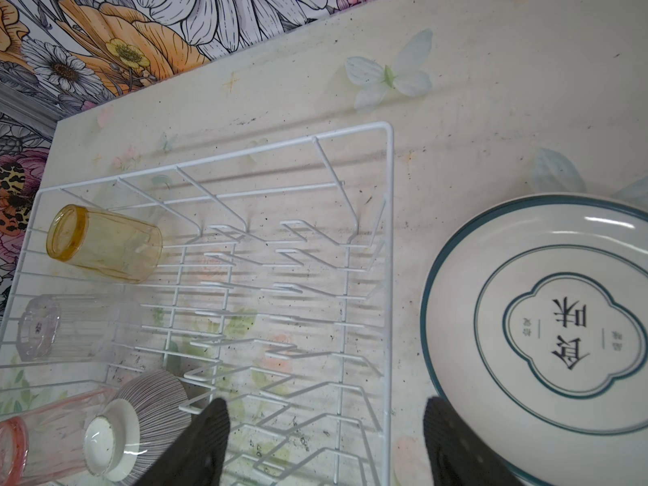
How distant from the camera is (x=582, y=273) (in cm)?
19.3

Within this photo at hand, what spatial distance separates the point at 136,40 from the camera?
0.481 metres

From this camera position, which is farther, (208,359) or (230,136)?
(230,136)

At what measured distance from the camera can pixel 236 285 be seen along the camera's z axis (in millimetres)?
337

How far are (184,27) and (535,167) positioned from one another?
528mm

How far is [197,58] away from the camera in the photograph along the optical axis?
0.502m

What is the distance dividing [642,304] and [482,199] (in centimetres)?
12.5

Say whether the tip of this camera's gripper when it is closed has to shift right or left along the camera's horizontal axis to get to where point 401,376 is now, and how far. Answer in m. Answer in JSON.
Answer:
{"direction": "right", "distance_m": 0.071}

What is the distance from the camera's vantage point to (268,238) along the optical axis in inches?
13.36

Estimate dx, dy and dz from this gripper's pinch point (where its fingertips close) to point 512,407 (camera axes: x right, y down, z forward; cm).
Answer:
(13.6, 5.5, 9.7)

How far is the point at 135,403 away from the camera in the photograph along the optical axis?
10.78 inches

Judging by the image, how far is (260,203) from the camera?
1.176ft

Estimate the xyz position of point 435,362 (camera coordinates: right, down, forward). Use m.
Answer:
(0.085, 0.086, 0.201)

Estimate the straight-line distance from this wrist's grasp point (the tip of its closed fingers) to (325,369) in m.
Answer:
0.193

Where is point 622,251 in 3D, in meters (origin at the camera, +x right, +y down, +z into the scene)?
(0.204, 0.005, 0.184)

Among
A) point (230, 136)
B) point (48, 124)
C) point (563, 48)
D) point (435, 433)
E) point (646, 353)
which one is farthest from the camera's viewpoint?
point (48, 124)

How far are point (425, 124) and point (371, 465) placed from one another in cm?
31.7

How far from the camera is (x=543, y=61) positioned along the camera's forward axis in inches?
10.46

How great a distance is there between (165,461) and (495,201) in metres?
0.283

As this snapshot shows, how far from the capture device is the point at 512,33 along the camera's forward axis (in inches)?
11.21

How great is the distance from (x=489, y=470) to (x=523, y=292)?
0.187 m

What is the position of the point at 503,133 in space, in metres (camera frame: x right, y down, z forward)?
(0.171, -0.097, 0.263)

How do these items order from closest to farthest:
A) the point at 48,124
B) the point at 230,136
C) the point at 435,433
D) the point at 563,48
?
the point at 435,433 < the point at 563,48 < the point at 230,136 < the point at 48,124

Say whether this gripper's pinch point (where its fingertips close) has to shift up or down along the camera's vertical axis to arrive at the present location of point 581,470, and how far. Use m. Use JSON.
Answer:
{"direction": "down", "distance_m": 0.078}

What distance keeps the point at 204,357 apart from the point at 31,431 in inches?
6.54

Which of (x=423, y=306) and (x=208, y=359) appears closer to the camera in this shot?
(x=423, y=306)
